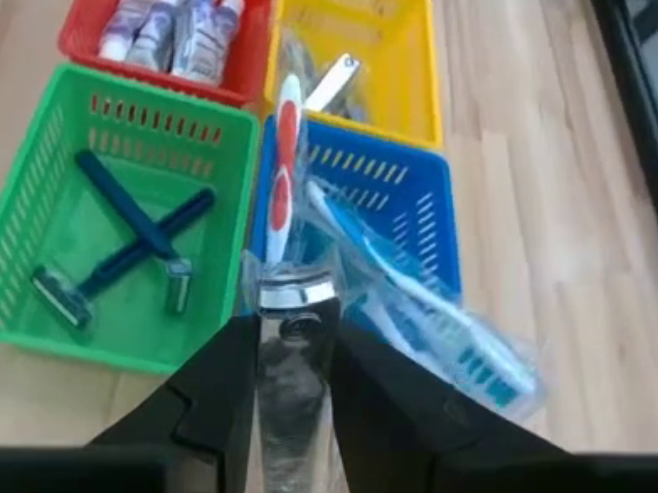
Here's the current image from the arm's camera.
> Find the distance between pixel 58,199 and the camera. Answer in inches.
11.3in
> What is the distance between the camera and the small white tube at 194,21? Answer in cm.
33.8cm
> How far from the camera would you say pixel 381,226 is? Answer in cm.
36.6cm
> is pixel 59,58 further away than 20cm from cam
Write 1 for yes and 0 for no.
1
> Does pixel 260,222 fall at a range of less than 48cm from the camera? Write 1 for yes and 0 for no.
1
